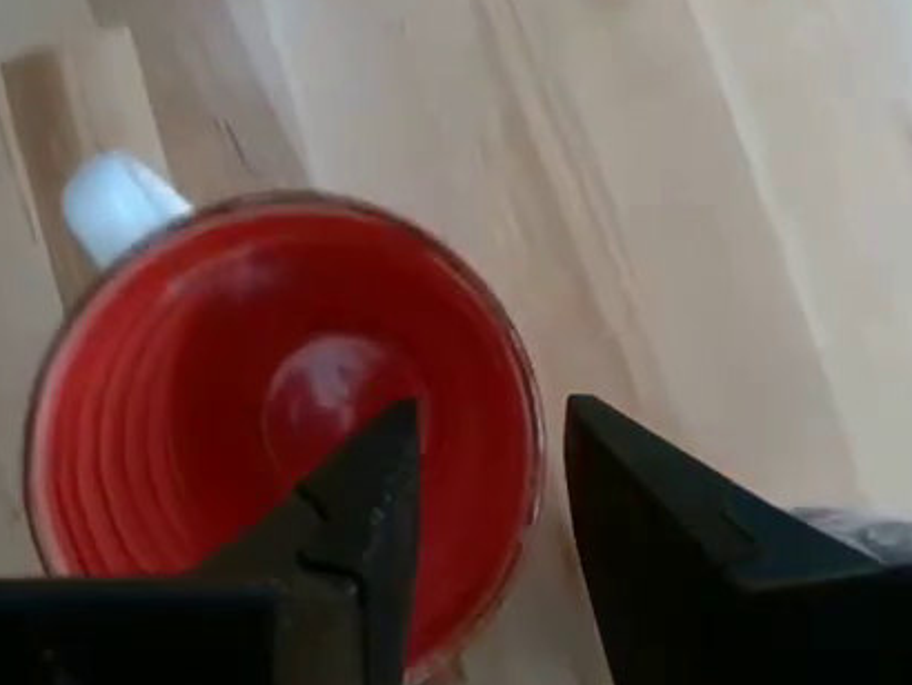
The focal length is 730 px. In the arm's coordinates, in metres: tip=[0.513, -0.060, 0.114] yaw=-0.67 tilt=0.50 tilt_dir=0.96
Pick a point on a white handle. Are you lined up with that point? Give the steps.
White handle: pixel (116, 203)
Going straight down, the gripper lands at: (476, 414)
Error right in the picture ≈ -0.073 m
Error up in the picture ≈ 0.042 m
Picture right, in the arm's axes = (cos(yaw), sin(yaw)) = (cos(-0.67), sin(-0.67)) = (0.784, -0.621)
Picture up, in the arm's axes = (-sin(yaw), cos(yaw)) = (0.621, 0.784)
Move = error right × picture right + error up × picture up = -0.073 × (0.784, -0.621) + 0.042 × (0.621, 0.784) = (-0.031, 0.078) m
New position = tip + move = (0.513, -0.060) + (-0.031, 0.078) = (0.482, 0.018) m
Length of the move = √((-0.031)² + 0.078²) = 0.084 m
Lined up (within 0.02 m)? 0.084 ≥ 0.02, so no
